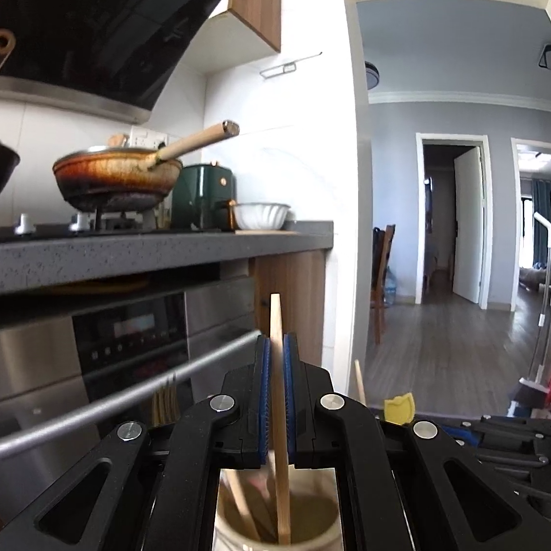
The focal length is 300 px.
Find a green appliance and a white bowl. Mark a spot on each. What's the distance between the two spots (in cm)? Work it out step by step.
Green appliance: pixel (203, 191), depth ≈ 99.5 cm
White bowl: pixel (257, 216), depth ≈ 91.6 cm
Difference across the image ≈ 22.2 cm
Depth difference = 99.5 - 91.6 = 7.9 cm
Straight-line distance = √(difference across the image² + depth difference²) = √(22.2² + 7.9²) = 23.6 cm
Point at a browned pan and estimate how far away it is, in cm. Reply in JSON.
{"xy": [98, 178], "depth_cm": 48.6}
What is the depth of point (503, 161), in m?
2.588
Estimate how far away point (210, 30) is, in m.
0.795
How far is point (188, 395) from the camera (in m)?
0.460
